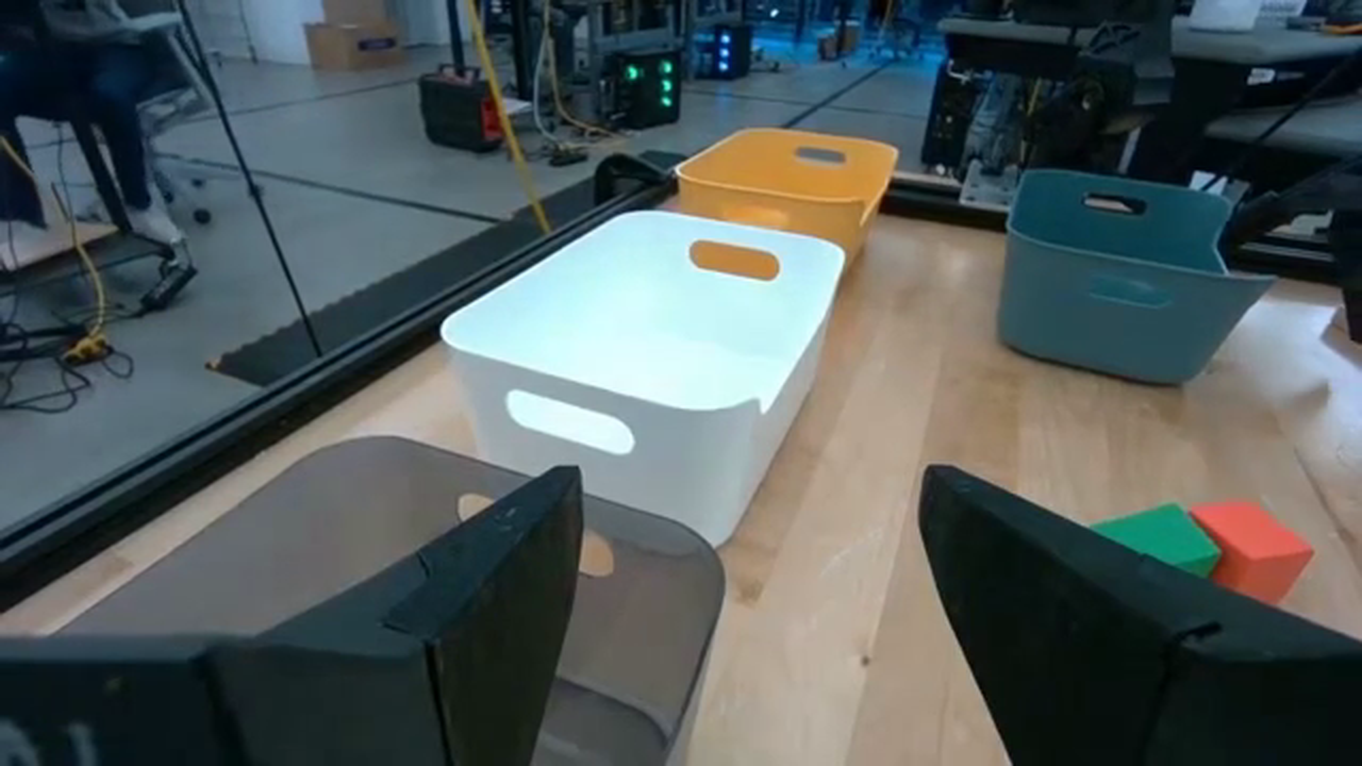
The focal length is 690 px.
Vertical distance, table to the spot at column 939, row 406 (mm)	0
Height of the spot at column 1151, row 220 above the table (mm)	52
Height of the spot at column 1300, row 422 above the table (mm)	0
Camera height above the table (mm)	214
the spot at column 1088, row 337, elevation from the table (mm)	17
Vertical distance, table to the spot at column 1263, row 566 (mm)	24
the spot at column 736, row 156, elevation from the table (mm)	61
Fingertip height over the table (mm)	140
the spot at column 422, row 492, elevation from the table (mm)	66
